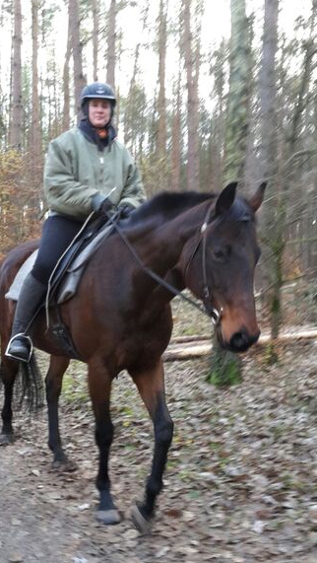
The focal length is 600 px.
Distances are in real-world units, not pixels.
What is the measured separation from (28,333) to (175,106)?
25312mm

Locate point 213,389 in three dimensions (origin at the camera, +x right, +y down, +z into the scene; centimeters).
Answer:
(70, 139, 766)

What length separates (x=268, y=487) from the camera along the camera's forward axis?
4.97m

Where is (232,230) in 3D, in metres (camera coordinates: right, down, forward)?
(0.47, -0.32, 3.79)

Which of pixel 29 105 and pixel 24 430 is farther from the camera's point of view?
pixel 29 105

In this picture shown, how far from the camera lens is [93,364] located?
483 centimetres

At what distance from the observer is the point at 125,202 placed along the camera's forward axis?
5382mm

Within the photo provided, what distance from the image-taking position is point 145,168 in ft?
75.1

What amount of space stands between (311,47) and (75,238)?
4.29m

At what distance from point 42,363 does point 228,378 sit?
4947mm

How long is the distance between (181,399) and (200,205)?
3.91 m

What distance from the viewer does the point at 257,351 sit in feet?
28.3

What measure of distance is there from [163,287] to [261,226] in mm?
3411

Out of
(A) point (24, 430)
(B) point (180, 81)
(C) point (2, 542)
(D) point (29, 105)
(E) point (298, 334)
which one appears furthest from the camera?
(D) point (29, 105)

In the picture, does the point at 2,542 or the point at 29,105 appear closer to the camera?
the point at 2,542

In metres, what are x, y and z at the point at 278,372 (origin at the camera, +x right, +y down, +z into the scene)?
(1.61, 1.22, 8.01)

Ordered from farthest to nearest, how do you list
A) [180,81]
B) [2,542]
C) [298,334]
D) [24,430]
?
[180,81] > [298,334] > [24,430] > [2,542]

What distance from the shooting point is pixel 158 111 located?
27361mm

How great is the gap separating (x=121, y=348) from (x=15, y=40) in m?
18.6

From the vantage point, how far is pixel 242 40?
25.9 feet

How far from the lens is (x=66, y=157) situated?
5262mm

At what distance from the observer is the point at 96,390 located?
4.80 m

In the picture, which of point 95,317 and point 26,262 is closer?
point 95,317
